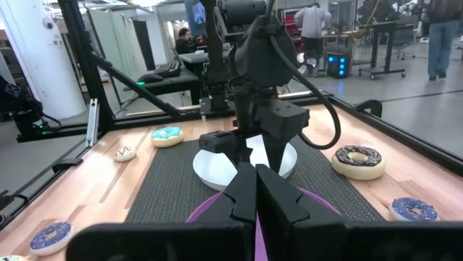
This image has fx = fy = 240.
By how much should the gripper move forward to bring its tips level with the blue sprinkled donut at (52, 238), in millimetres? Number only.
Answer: 145
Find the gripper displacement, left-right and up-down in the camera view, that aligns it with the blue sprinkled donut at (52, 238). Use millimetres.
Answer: 254 to the left, 187 down
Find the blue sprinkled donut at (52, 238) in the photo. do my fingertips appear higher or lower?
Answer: higher
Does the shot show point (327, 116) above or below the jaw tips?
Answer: above
